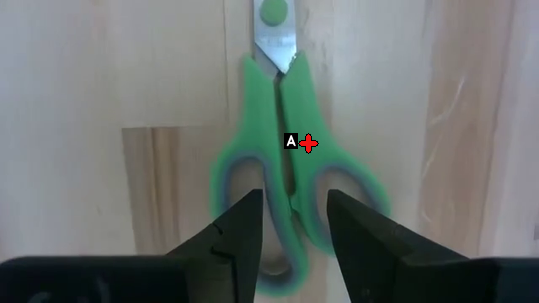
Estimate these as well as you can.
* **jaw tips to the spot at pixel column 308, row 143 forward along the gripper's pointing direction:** 14 millimeters.
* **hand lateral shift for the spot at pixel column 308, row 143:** 6 millimeters to the right.
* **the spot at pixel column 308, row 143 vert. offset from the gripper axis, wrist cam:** 19 millimeters up.
